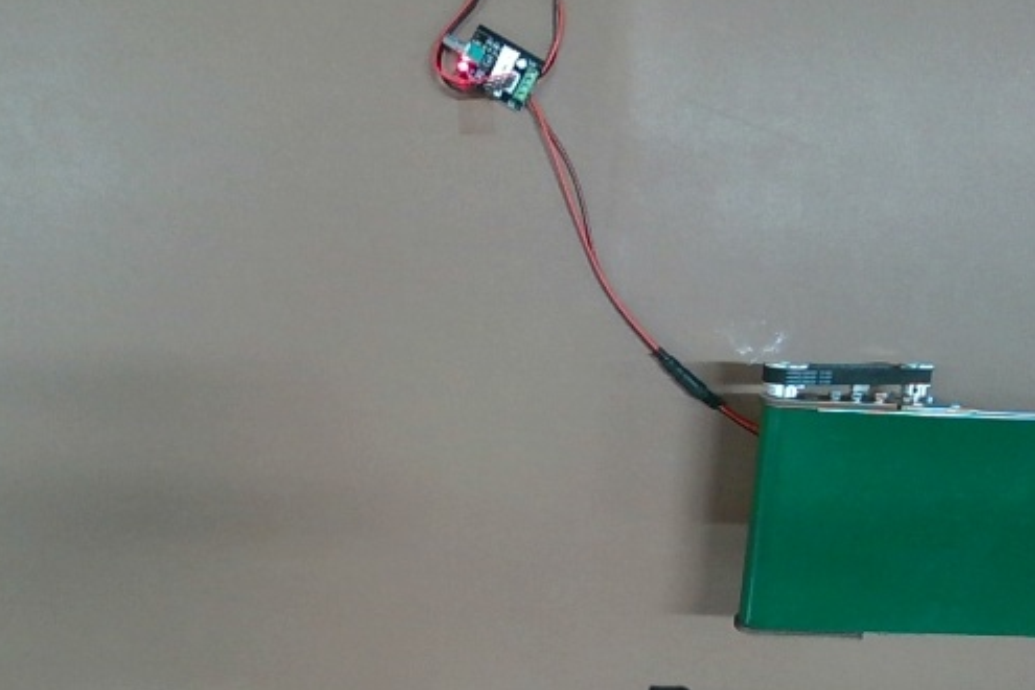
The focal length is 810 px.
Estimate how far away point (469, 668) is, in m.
0.607
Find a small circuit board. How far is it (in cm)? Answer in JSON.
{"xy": [507, 70], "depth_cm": 51.7}
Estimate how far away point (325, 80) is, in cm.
52.6
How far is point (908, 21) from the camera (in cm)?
52.4
